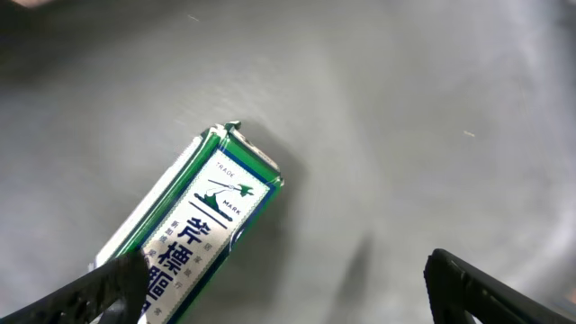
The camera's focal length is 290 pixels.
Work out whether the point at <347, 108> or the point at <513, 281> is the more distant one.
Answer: the point at <513, 281>
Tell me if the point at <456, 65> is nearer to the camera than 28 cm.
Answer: yes
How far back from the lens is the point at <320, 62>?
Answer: roughly 13.4 cm
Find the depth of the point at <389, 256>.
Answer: roughly 15.0 cm
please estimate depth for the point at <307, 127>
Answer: roughly 13.5 cm
